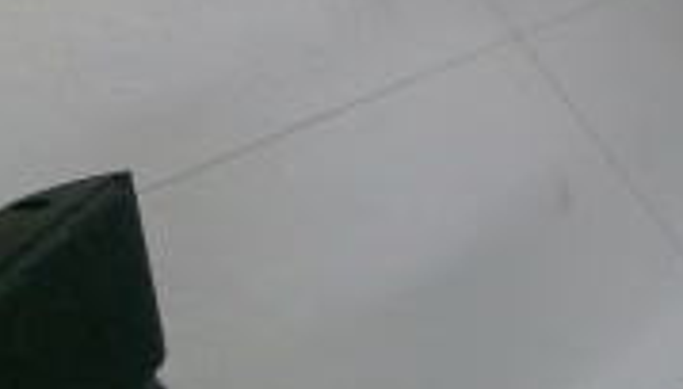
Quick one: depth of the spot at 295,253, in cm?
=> Roughly 19.4 cm.
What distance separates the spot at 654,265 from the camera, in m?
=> The spot at 654,265 sits about 0.199 m away.
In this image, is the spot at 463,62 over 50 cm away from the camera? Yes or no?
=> no
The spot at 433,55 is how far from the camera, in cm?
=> Somewhere near 22.6 cm.
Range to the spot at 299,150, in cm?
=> About 20.8 cm.
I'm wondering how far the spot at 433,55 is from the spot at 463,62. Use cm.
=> About 0.8 cm.
